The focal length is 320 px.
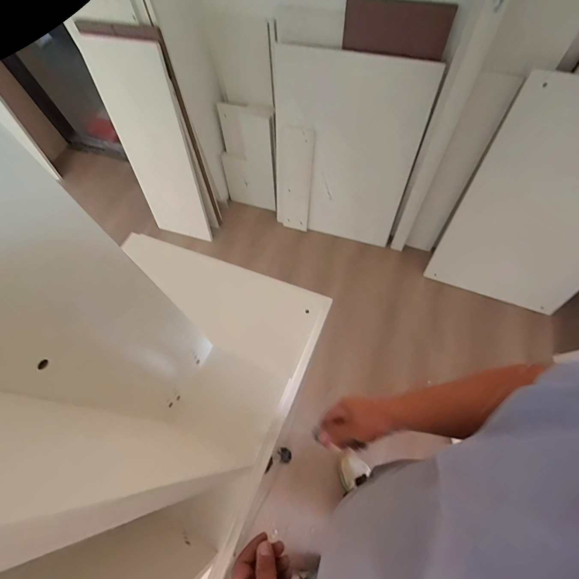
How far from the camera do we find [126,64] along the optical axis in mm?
1367

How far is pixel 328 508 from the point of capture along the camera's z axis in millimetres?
1241

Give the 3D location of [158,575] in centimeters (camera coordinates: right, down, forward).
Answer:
(-21.6, 47.1, 52.9)

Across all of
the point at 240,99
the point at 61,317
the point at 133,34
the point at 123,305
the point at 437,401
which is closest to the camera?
the point at 61,317

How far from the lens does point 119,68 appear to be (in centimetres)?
139.1

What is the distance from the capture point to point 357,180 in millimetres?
1665

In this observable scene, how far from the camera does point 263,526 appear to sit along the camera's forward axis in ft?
4.074

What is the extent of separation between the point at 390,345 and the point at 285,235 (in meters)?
0.941

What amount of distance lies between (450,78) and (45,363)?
1.573 meters

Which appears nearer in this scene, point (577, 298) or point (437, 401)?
point (437, 401)

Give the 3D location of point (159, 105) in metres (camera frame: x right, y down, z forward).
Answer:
(-0.586, -0.829, 1.447)

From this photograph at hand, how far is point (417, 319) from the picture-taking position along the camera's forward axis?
1858 mm

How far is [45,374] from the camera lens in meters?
0.343

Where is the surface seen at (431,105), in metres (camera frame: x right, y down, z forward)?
(0.603, -0.779, 1.362)

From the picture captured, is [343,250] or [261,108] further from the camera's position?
[343,250]

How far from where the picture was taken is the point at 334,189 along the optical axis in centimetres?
171.4

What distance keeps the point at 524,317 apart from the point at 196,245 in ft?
6.030

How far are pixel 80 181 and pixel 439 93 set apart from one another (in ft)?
8.042

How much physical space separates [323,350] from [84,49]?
194.7cm

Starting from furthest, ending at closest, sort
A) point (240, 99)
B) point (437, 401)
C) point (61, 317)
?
point (240, 99) → point (437, 401) → point (61, 317)

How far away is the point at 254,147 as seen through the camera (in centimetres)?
179.5

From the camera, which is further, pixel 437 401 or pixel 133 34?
pixel 133 34

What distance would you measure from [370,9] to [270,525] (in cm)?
205.1
